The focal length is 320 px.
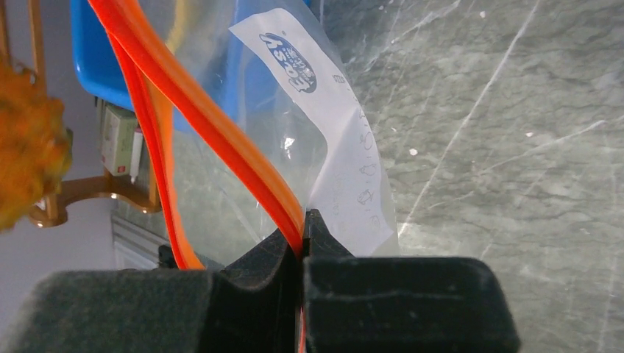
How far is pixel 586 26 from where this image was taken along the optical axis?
233 millimetres

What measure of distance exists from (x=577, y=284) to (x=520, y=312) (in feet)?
0.175

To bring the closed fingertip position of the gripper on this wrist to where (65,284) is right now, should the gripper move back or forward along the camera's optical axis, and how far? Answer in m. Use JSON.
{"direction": "back", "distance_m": 0.115}

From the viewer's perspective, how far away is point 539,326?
0.921ft

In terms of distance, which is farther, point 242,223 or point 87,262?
point 87,262

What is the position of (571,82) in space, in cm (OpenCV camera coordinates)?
(19.5, -7.1, 24.2)

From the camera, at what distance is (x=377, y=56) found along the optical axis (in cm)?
32.2

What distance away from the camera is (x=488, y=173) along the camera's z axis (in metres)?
0.284

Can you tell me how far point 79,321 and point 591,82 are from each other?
0.318 metres

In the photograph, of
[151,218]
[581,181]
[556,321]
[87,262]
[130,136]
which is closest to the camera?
[581,181]

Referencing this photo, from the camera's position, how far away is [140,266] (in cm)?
67.6

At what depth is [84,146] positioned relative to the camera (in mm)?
590

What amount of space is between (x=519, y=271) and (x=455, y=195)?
8.5 centimetres

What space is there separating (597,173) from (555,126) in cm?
4.6

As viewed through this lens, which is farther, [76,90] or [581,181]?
[76,90]

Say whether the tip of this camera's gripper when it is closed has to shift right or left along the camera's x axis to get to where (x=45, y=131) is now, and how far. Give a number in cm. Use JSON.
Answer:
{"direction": "left", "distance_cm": 12.0}

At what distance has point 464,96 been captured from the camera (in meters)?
0.285

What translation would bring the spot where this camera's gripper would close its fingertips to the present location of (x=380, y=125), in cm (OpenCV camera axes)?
(7.1, -7.0, 18.2)

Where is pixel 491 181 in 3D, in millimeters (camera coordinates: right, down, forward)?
(155, 6, 284)

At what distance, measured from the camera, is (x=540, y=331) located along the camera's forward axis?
0.281 metres

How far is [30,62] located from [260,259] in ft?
1.790

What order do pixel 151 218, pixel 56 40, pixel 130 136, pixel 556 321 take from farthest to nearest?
pixel 151 218 > pixel 130 136 > pixel 56 40 > pixel 556 321

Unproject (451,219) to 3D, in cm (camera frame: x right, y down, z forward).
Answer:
(12.9, 4.3, 30.8)

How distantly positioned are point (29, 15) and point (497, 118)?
543 mm

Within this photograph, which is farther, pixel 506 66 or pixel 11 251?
pixel 11 251

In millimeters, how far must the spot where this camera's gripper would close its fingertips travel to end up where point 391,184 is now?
205

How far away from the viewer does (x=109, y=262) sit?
2.393 ft
